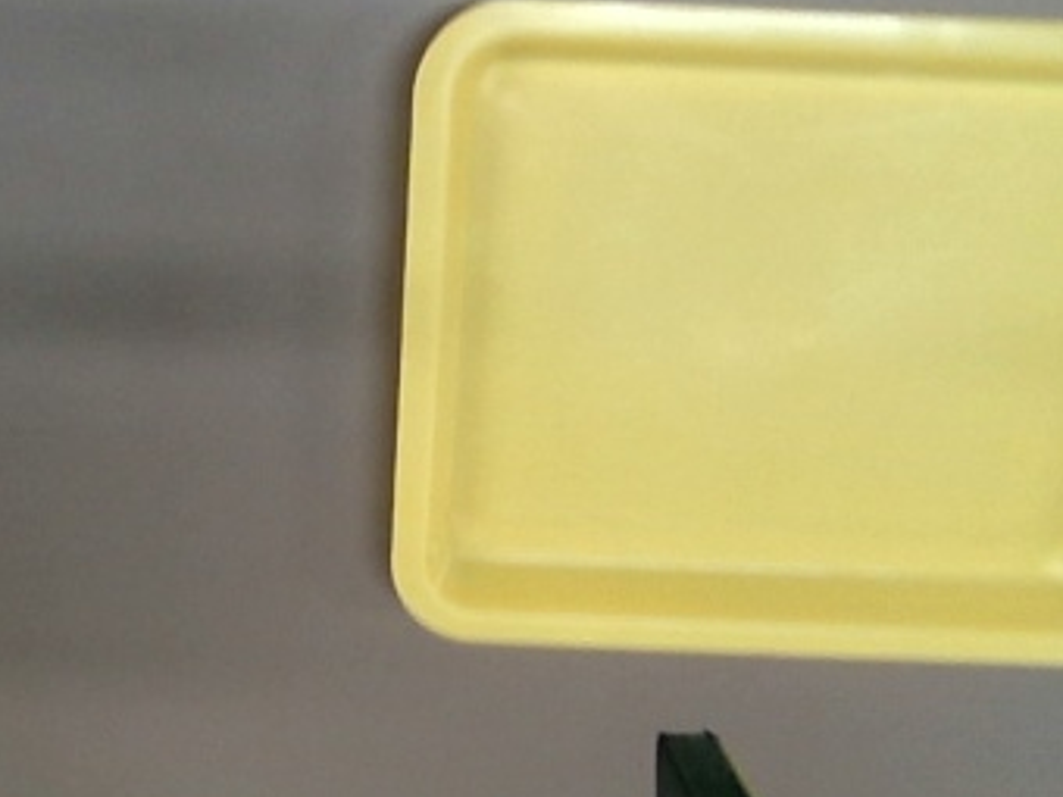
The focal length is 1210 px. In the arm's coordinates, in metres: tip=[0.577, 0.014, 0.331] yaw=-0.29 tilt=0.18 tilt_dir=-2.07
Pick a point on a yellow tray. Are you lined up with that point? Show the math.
Yellow tray: at (830, 335)
Going straight down, the gripper lands at: (377, 223)
Error right in the image: about 0.185 m
Error up in the image: about -0.050 m
Image right, in the arm's axes = (cos(yaw), sin(yaw)) = (cos(-0.29), sin(-0.29)) = (0.958, -0.286)
Image up, in the arm's axes = (-sin(yaw), cos(yaw)) = (0.286, 0.958)
Move = error right * image right + error up * image up = 0.185 * (0.958, -0.286) + (-0.050) * (0.286, 0.958) = (0.163, -0.101) m
Goal = tip + move = (0.577, 0.014) + (0.163, -0.101) = (0.740, -0.087) m
Distance to move = sqrt(0.163^2 + (-0.101)^2) = 0.192 m
Lined up (within 0.02 m)? 0.192 >= 0.02, so no
